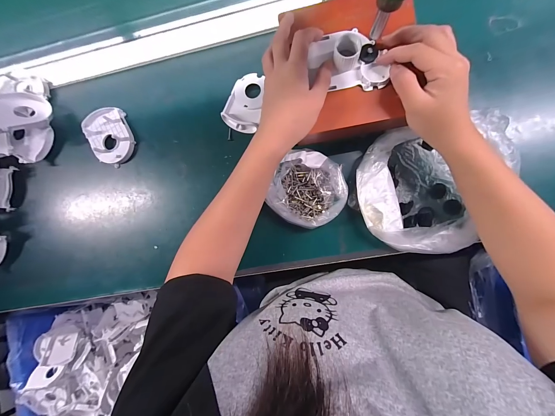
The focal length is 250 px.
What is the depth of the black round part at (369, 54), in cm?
27.3
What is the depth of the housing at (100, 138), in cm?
38.7
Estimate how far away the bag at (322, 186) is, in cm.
33.6
